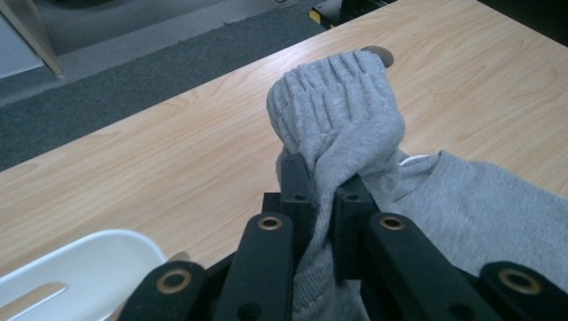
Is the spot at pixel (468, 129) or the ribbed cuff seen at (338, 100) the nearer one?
The nearer one is the ribbed cuff seen at (338, 100).

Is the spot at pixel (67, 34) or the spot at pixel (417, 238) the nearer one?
The nearer one is the spot at pixel (417, 238).

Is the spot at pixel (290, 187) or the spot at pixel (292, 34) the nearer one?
The nearer one is the spot at pixel (290, 187).

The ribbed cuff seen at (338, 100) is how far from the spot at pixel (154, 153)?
Close to 241 millimetres.

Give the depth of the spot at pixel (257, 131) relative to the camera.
It's roughly 329 millimetres from the lens.

